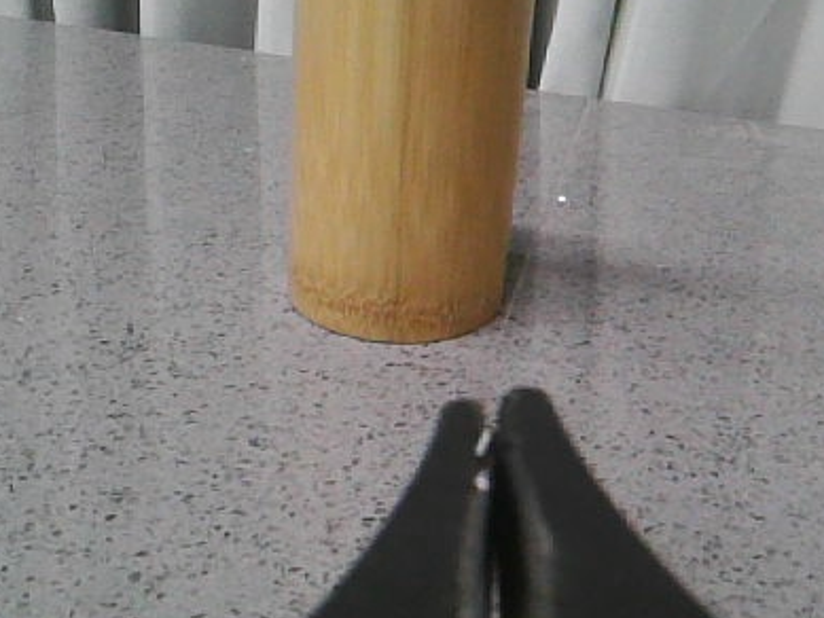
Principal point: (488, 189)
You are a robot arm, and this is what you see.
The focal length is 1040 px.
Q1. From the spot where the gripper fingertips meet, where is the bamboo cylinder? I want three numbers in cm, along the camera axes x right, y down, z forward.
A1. -2.8, -4.9, 20.8

